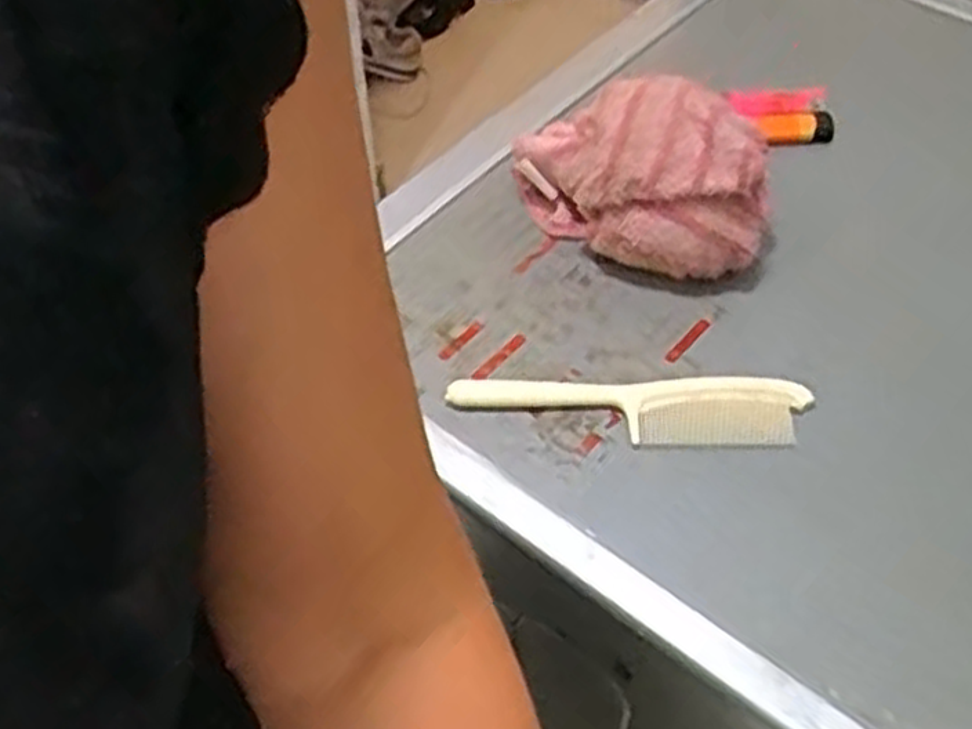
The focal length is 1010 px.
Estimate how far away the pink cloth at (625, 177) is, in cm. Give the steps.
Opposite edges: (515, 177), (768, 177)
Real size ≈ 15.7 cm
Apparent size = 768 - 515 = 253 px
Depth = focal length × real size / apparent size = 1010 × 15.7 / 253 = 62.7 cm
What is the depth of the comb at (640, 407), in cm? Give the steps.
Opposite edges: (446, 402), (815, 402)
Real size ≈ 20.6 cm
Apparent size = 815 - 446 = 369 px
Depth = focal length × real size / apparent size = 1010 × 20.6 / 369 = 56.4 cm
